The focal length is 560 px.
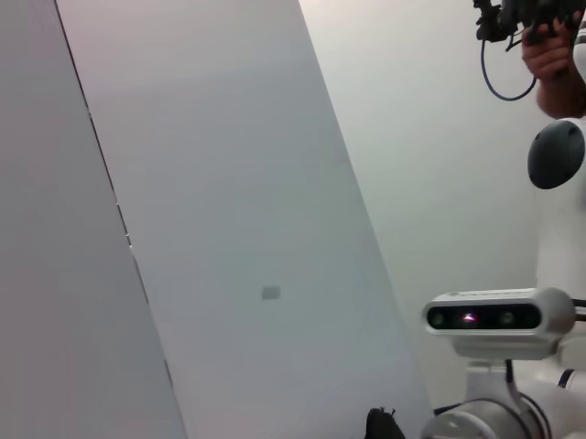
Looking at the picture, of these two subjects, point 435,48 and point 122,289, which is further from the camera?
point 435,48

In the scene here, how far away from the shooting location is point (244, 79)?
93.9 cm

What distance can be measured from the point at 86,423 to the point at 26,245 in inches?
8.85

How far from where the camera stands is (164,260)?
3.008ft

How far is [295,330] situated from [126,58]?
1.740 feet

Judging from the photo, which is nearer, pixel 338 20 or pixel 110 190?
pixel 110 190

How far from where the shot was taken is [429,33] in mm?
2150

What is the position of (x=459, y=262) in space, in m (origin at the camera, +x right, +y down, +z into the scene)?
(0.673, 0.159, 2.188)

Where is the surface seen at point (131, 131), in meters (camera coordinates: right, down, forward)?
(-0.257, -0.151, 0.926)

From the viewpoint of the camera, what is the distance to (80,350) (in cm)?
70.2

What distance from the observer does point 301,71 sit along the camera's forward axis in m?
0.945

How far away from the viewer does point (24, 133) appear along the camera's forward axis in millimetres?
733

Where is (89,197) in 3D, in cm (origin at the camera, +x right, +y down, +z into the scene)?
(-29.7, -3.8, 84.4)

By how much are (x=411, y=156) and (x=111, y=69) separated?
147.4 cm

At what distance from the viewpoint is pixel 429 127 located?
216.9 centimetres

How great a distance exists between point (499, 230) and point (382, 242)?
0.446 meters

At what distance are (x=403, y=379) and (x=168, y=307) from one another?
40.3cm

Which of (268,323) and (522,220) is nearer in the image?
(268,323)

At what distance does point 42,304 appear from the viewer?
0.660 metres

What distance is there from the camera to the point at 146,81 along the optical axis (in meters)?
0.931

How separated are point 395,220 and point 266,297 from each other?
1.368 metres
